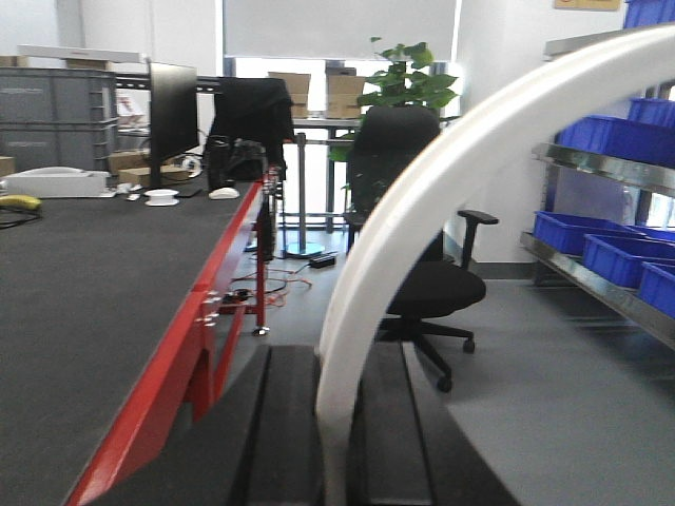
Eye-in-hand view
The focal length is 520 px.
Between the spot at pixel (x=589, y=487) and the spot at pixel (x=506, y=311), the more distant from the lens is the spot at pixel (x=506, y=311).
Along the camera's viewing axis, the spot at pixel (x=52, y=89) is 203cm out.
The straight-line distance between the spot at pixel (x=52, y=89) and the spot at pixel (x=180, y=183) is 61cm.
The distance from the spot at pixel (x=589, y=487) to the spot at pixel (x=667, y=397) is 70cm.
